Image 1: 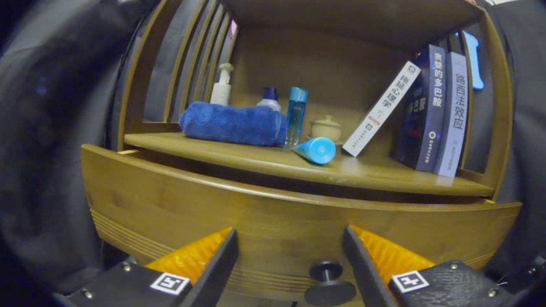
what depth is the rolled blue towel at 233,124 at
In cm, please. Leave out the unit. 30.4
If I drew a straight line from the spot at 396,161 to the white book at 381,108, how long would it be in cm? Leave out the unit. 14.2
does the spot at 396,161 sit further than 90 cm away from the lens Nope
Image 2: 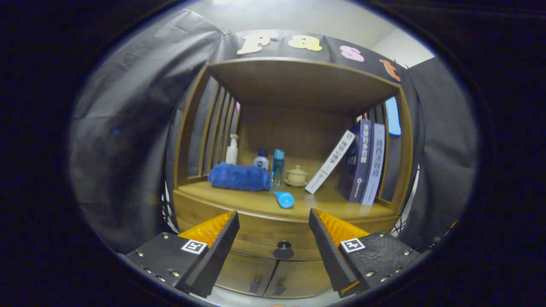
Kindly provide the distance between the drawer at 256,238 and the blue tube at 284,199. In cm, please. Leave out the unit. 11.1
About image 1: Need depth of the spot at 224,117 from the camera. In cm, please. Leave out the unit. 30.2
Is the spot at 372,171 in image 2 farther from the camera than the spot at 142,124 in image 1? Yep
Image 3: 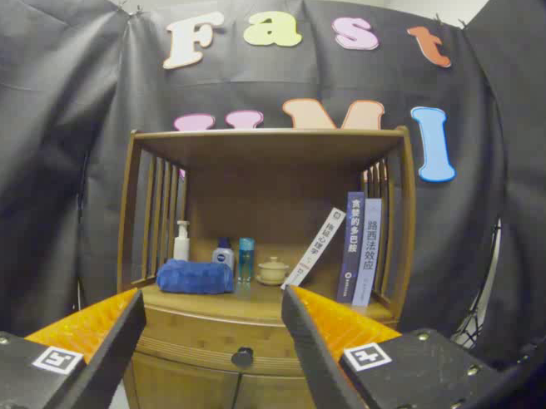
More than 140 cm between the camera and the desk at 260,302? Nope
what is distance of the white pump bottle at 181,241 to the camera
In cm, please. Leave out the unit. 71.8
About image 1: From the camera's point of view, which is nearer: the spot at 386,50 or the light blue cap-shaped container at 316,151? light blue cap-shaped container at 316,151
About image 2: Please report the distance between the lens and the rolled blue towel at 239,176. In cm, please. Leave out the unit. 34.8
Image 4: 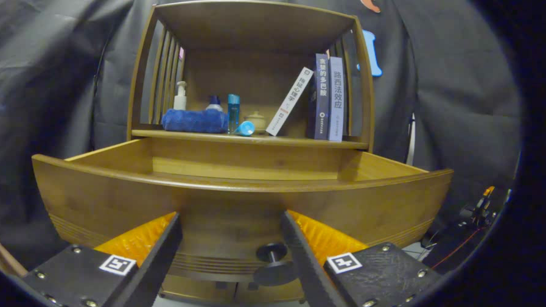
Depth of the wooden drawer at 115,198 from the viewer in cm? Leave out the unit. 12.1
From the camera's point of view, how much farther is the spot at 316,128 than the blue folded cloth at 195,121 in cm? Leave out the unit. 7.5
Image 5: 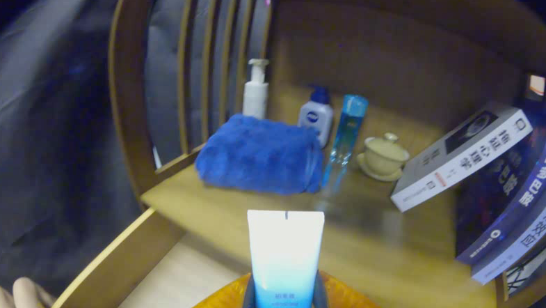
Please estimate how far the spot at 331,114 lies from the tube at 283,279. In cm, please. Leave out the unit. 34.6
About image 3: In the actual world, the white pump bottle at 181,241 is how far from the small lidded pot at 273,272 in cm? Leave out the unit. 27.1
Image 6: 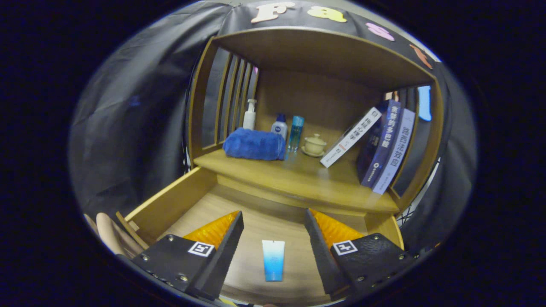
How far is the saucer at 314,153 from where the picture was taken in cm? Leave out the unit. 46.4
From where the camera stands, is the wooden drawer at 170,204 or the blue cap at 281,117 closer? wooden drawer
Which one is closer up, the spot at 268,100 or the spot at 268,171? spot at 268,171
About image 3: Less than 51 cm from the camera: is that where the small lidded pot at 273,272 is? Nope
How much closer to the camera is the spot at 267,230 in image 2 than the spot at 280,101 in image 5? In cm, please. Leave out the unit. 25.5
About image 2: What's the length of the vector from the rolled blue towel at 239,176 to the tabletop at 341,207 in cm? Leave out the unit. 27.0
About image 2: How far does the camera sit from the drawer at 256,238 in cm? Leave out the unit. 23.2
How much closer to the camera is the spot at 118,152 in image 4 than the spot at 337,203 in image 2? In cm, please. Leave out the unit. 7.3
